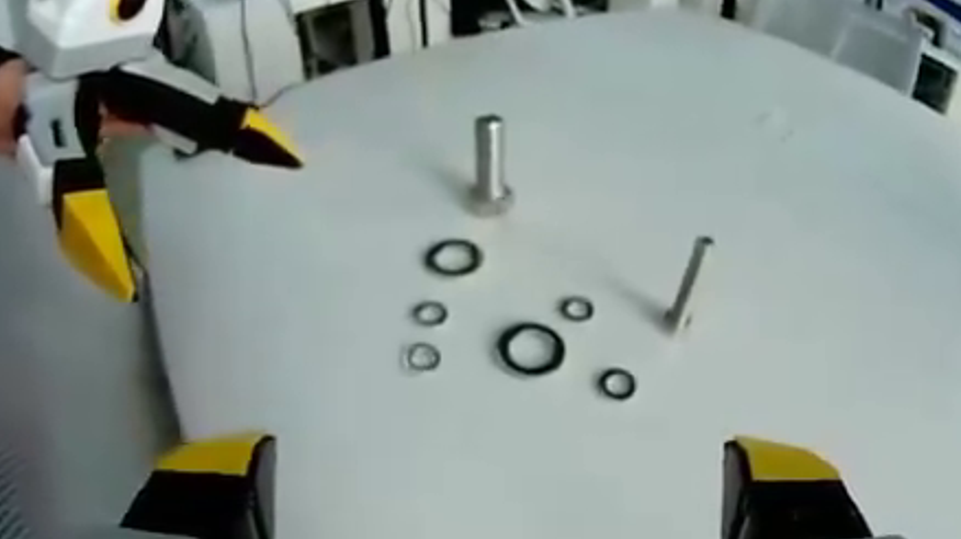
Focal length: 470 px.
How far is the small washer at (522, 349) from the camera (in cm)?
23.9
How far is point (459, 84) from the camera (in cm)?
51.3
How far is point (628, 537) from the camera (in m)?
0.152
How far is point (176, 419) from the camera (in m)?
0.195
